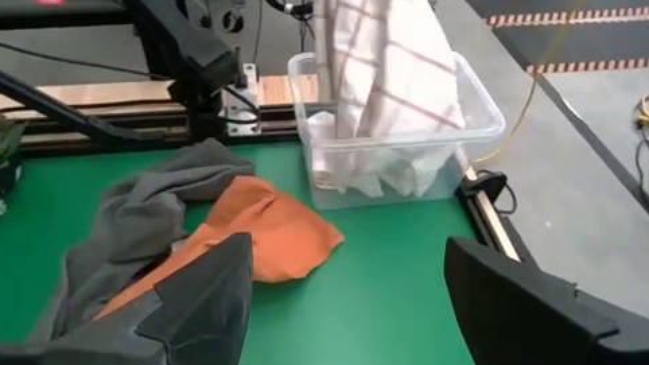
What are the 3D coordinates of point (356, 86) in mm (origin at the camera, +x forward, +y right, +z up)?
(503, 36, 111)

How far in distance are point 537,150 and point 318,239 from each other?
5.723 feet

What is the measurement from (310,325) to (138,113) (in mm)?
442

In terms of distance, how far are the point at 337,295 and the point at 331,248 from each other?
6.4 cm

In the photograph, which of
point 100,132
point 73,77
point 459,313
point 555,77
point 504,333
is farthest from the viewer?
point 555,77

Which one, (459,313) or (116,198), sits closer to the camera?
(459,313)

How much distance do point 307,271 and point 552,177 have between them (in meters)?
1.705

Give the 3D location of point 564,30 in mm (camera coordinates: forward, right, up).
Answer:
(2762, 1517, 962)

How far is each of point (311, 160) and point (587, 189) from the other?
1739 millimetres

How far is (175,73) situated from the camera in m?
0.590

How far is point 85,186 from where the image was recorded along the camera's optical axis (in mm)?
607

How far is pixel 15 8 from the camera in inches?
31.44

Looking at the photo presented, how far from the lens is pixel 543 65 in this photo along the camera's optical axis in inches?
97.62

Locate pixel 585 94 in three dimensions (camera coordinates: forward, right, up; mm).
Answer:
(2313, 1373, 462)

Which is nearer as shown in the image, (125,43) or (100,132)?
(100,132)

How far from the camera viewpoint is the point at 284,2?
60.11 inches

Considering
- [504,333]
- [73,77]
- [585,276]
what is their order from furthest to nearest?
[585,276] > [73,77] > [504,333]

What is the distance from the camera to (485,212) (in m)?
0.616

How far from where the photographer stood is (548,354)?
0.072 m

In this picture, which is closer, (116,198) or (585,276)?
(116,198)

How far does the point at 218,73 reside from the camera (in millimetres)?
595

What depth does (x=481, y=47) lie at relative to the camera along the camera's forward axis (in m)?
2.555

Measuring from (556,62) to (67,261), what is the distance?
8.868ft
